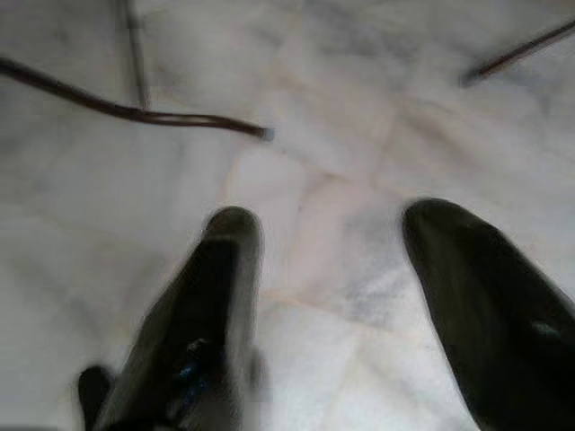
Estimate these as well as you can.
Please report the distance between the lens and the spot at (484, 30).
83.0 centimetres
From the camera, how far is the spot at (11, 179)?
79.2 centimetres
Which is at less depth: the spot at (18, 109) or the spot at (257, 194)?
the spot at (257, 194)
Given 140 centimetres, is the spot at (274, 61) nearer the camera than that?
yes
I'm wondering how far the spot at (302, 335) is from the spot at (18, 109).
79.7 centimetres
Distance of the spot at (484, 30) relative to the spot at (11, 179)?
112.1 centimetres
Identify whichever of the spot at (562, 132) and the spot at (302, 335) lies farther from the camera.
the spot at (562, 132)
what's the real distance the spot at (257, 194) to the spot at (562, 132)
69.9 centimetres
